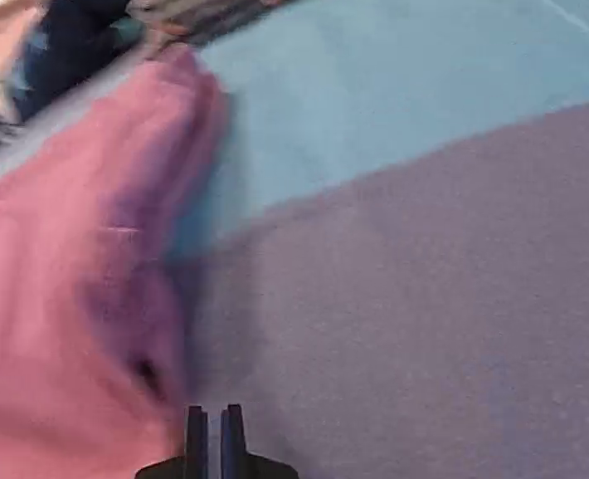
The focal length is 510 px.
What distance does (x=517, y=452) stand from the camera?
9.5 cm

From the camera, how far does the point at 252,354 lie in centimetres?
14.3

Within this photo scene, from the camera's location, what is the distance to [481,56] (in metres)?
0.197

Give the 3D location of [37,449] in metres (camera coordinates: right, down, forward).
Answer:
(-0.079, 0.065, 0.135)

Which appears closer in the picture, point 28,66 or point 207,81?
point 207,81

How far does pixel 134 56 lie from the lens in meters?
0.417

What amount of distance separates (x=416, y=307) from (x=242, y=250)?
0.068m

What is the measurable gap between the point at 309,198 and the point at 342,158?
21mm

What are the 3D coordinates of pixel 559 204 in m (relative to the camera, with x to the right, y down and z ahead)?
(0.076, -0.011, 0.133)

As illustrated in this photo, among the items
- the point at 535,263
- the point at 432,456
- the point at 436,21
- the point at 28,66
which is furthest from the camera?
the point at 28,66

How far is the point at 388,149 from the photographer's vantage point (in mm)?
178

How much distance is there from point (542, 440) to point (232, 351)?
0.297 feet

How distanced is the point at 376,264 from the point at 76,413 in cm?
9.9

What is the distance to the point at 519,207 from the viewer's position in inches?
5.43

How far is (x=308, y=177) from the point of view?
18.7cm

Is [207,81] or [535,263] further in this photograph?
[207,81]

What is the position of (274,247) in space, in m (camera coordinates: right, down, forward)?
(-0.007, 0.003, 0.170)

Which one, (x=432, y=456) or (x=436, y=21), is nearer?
(x=432, y=456)

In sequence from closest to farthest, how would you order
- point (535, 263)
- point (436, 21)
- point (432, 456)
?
point (432, 456)
point (535, 263)
point (436, 21)

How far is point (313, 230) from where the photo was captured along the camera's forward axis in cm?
16.7

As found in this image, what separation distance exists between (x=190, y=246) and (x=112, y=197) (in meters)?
0.036

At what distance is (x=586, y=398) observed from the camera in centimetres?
9.6

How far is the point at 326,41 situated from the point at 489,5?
8.9 cm
